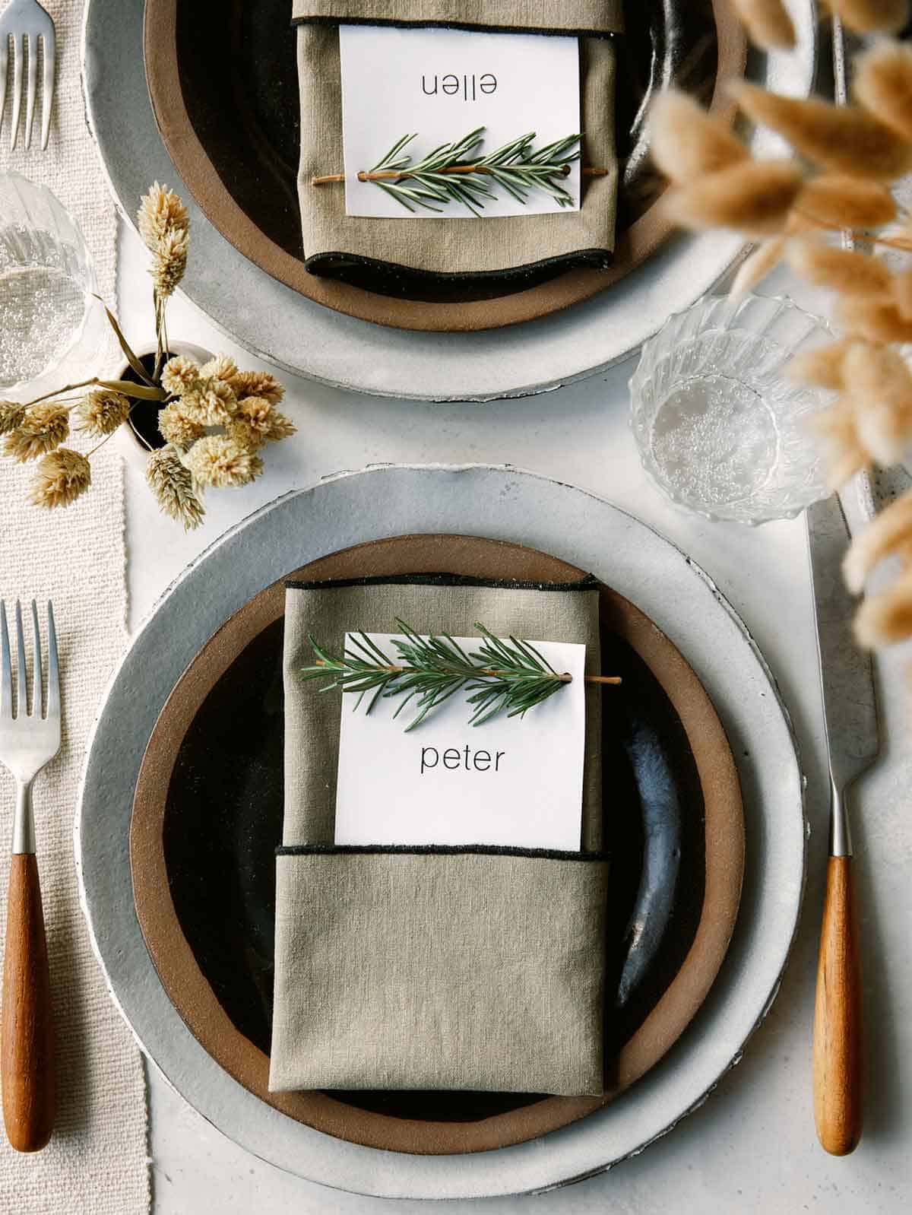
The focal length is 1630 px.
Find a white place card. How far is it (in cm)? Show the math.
Pixel: (464, 769)
Endpoints: (338, 784), (583, 752)
Apparent size = sqrt((583 - 338)^2 + (784 - 752)^2) = 247 px
True size: about 9.2 cm
Depth = focal length * true size / apparent size = 1630 * 9.2 / 247 = 60.7 cm
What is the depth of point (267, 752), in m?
0.63
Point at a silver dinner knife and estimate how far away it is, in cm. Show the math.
Pixel: (847, 767)
Endpoints: (837, 499), (842, 1151)
Apparent size = sqrt((842 - 837)^2 + (1151 - 499)^2) = 652 px
True size: about 25.4 cm
Depth = focal length * true size / apparent size = 1630 * 25.4 / 652 = 63.5 cm
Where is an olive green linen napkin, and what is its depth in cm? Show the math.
Pixel: (434, 906)
Endpoints: (416, 575), (444, 1085)
Apparent size = sqrt((444 - 416)^2 + (1085 - 575)^2) = 511 px
True size: about 18.9 cm
Depth = focal length * true size / apparent size = 1630 * 18.9 / 511 = 60.3 cm
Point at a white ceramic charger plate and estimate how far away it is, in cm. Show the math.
Pixel: (585, 550)
Endpoints: (312, 490), (609, 1164)
Apparent size = sqrt((609 - 312)^2 + (1164 - 490)^2) = 737 px
True size: about 27.9 cm
Depth = focal length * true size / apparent size = 1630 * 27.9 / 737 = 61.7 cm
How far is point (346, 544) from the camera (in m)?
0.63
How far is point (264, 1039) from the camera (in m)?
0.61
